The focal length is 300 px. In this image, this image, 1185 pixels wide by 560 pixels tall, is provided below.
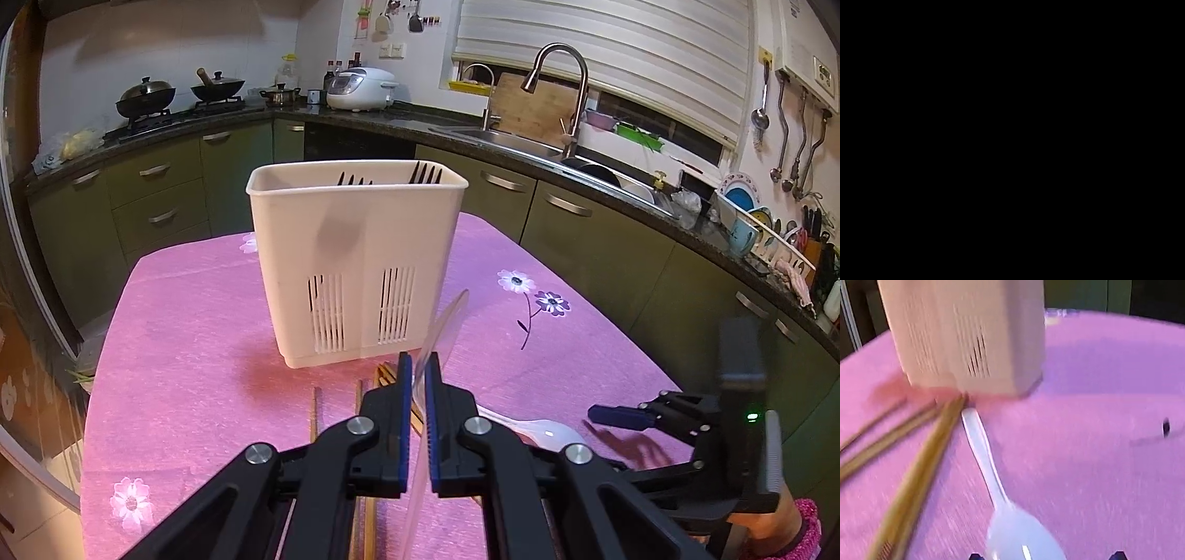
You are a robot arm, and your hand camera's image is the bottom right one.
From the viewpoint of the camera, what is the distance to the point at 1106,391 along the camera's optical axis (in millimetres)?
250

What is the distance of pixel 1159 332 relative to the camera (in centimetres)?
38.5

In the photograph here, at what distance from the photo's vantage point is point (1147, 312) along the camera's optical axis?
1.17 m

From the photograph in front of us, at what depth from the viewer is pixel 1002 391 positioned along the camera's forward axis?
254 mm

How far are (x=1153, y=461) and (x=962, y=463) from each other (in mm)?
124

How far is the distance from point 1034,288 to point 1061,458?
0.432ft

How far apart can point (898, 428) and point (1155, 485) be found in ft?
0.65

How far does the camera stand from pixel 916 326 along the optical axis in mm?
249

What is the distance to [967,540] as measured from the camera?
5.71 inches

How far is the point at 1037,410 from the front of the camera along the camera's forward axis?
23.5 centimetres

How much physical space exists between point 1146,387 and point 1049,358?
0.350 feet

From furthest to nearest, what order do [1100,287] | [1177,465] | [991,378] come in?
[1100,287]
[991,378]
[1177,465]

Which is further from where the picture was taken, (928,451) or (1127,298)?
(1127,298)

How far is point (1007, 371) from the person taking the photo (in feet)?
0.78

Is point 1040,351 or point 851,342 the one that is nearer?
point 1040,351

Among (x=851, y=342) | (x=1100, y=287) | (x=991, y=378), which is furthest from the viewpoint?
(x=1100, y=287)

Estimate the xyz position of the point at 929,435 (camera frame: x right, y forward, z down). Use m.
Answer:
(-0.062, 0.222, 0.009)

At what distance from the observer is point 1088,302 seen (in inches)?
61.81

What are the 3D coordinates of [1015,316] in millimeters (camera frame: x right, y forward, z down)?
(1, 210, -76)

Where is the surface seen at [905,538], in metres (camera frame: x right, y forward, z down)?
(-0.059, 0.146, 0.061)

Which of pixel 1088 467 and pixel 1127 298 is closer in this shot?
pixel 1088 467

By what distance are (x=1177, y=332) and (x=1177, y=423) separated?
25.5 cm

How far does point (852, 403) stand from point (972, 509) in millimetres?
217
